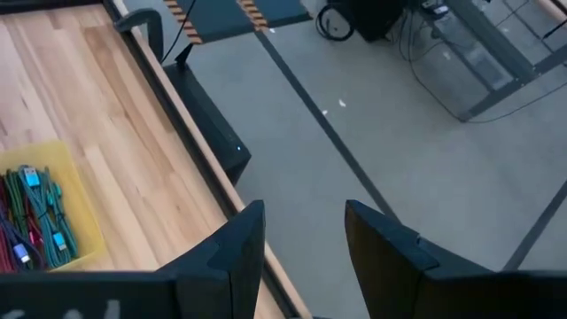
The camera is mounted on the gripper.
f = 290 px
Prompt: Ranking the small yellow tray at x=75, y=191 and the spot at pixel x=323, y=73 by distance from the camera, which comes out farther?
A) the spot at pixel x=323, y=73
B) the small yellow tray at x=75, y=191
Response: A)

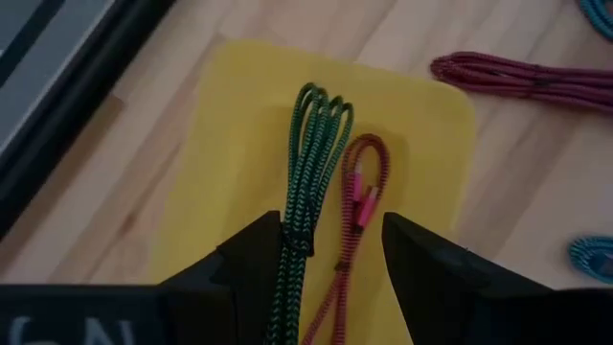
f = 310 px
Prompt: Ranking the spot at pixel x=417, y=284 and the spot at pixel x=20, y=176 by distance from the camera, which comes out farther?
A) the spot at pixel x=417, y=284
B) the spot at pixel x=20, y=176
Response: B)

